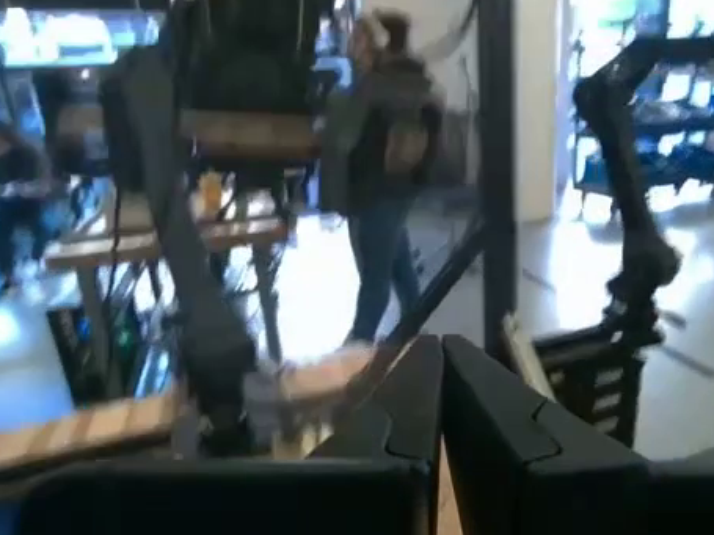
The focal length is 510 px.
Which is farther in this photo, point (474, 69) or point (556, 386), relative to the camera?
point (556, 386)

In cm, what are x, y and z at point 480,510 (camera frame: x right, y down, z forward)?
(1.8, 3.6, 7.4)

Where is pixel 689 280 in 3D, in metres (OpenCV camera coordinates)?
(2.121, 0.079, 3.053)

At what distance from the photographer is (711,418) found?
1.796m

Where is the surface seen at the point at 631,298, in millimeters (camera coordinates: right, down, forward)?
(405, 46, 715)

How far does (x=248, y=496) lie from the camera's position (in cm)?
3.5

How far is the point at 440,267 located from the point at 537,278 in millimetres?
2857

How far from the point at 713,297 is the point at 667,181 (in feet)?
7.410

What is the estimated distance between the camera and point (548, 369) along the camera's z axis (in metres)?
0.695

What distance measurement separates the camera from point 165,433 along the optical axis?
640 millimetres

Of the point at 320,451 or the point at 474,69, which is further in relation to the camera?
the point at 474,69

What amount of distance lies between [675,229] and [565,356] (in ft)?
13.772

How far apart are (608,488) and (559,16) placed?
16.004ft

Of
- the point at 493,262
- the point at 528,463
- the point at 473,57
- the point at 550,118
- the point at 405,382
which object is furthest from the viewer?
the point at 550,118

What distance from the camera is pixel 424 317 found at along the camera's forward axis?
2.054 ft

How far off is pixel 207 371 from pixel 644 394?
2.011 meters

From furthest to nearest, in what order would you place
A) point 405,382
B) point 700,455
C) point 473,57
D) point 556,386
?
1. point 700,455
2. point 556,386
3. point 473,57
4. point 405,382

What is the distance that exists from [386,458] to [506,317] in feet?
2.038

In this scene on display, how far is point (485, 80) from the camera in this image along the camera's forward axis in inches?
22.20

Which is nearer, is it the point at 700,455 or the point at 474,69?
the point at 474,69

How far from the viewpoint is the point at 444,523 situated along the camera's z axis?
42.8cm

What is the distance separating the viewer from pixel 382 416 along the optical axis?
0.223 ft

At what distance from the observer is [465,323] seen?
65.5cm
